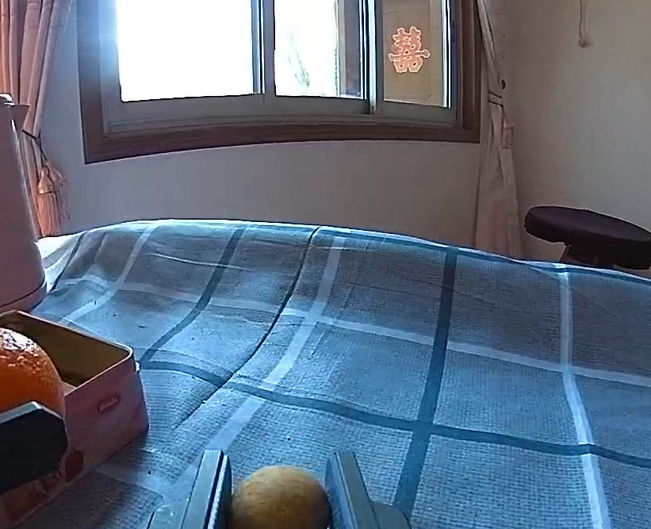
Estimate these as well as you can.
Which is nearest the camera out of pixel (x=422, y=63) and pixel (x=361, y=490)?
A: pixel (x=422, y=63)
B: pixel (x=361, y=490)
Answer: B: pixel (x=361, y=490)
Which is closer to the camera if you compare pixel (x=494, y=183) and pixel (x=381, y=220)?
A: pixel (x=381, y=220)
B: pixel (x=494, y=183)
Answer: A: pixel (x=381, y=220)
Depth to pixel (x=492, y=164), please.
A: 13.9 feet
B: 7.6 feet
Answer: B: 7.6 feet
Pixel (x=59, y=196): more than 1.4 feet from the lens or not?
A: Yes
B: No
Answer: A: Yes
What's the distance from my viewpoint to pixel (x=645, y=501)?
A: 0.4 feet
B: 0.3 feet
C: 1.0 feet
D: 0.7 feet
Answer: D: 0.7 feet
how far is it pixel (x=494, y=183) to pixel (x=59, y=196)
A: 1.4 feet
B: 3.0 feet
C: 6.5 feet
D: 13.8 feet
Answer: C: 6.5 feet
